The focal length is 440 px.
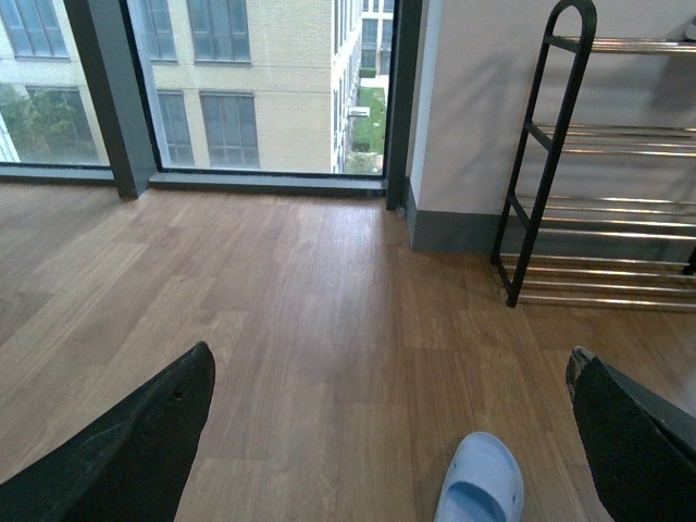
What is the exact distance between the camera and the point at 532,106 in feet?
2.967

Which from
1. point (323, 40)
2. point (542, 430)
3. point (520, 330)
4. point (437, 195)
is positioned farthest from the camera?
point (323, 40)

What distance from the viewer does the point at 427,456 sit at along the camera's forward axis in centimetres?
62.6

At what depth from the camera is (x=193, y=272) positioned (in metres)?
1.027

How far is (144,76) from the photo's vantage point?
1.405m

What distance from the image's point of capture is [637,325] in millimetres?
873

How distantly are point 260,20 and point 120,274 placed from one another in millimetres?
917

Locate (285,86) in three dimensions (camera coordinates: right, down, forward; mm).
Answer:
(-210, -613, 1468)

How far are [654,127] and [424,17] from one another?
585 millimetres

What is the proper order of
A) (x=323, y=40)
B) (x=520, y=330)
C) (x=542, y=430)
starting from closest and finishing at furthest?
(x=542, y=430) → (x=520, y=330) → (x=323, y=40)

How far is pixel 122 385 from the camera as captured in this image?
0.727m

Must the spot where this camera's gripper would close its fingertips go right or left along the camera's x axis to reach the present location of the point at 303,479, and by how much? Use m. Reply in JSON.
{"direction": "left", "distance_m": 0.069}

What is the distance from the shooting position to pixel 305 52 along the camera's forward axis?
55.55 inches

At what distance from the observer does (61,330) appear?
0.846 metres

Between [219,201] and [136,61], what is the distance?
51.8 centimetres

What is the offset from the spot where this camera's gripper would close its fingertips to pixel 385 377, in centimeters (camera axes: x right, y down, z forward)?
(5.7, 17.0, 64.7)

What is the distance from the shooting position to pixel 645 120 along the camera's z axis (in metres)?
0.894

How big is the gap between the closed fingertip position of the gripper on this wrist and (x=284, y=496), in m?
0.559

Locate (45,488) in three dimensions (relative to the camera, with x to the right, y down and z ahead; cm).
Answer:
(-4.1, 3.0, 5.8)

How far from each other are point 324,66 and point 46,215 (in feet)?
3.222

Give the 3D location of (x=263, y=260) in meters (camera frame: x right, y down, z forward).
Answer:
(-0.208, -0.017, 1.078)

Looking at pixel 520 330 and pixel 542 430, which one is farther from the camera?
pixel 520 330

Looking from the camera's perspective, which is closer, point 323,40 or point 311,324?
point 311,324

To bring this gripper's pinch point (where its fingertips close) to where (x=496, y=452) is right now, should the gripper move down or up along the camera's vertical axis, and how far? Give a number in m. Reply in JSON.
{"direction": "down", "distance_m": 0.225}

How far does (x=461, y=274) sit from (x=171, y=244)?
753 millimetres

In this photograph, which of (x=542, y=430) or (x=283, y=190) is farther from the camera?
(x=283, y=190)

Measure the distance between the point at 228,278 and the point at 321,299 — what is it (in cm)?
23.2
